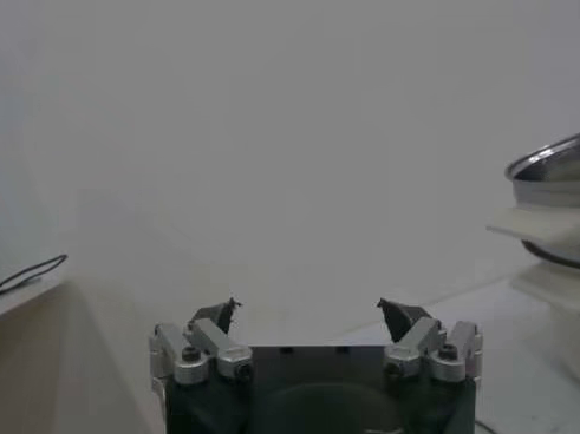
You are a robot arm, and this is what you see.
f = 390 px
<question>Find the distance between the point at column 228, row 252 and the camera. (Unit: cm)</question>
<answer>66.7 centimetres.</answer>
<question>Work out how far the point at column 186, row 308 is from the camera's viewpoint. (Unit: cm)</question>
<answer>68.6 centimetres.</answer>
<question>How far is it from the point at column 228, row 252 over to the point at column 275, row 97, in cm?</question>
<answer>26.9 centimetres.</answer>
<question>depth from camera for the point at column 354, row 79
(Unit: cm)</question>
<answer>62.0 centimetres.</answer>
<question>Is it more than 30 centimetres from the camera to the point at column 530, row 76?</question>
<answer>Yes.</answer>
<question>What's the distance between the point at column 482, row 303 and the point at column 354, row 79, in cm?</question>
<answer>40.3 centimetres.</answer>
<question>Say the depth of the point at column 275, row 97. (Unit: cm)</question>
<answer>62.4 centimetres.</answer>
